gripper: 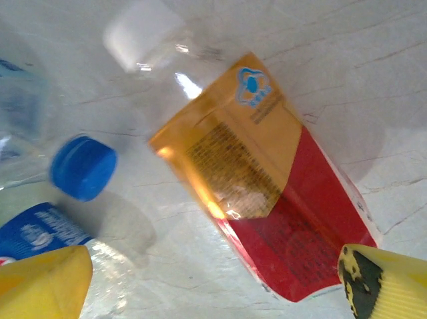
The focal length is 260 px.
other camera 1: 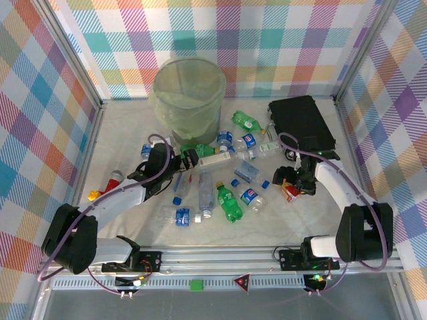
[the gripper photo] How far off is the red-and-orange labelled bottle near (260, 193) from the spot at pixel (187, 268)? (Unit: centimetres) 11.8 cm
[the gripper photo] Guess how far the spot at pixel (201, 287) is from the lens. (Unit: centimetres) 18.9 cm
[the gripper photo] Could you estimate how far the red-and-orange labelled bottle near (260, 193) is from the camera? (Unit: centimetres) 9.3 cm
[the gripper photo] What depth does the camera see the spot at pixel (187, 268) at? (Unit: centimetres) 18.6 cm
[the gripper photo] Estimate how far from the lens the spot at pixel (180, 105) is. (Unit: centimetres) 14.5 cm
